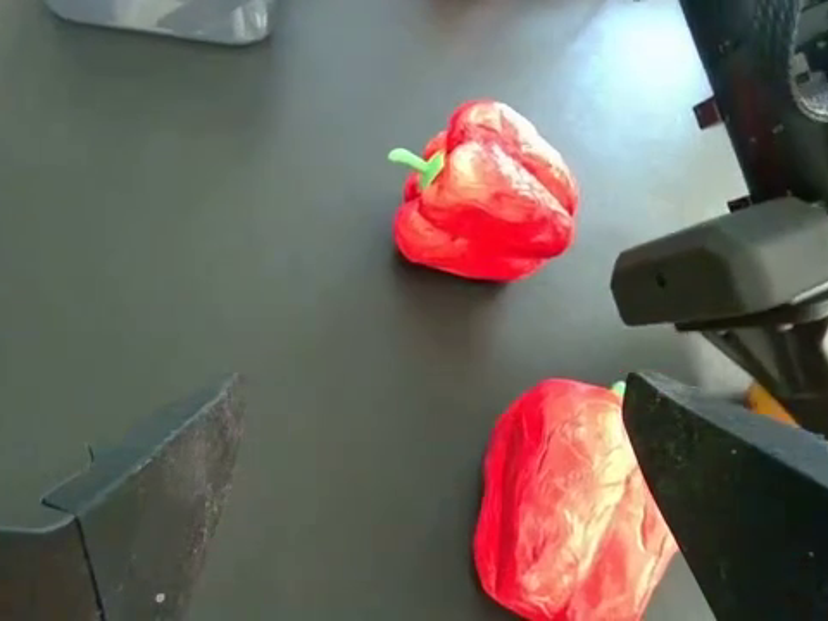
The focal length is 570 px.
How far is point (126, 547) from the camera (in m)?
0.068
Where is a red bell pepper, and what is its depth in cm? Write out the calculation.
Position in the image: (485, 221)
Endpoints: (402, 252), (554, 150)
Size in pixels = sqrt((554 - 402)^2 + (252 - 150)^2) = 183 px
True size ≈ 8.1 cm
Distance = focal length * true size / size in pixels = 570 * 8.1 / 183 = 25.2 cm
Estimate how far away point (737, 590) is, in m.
0.079
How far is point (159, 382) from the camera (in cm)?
22.5
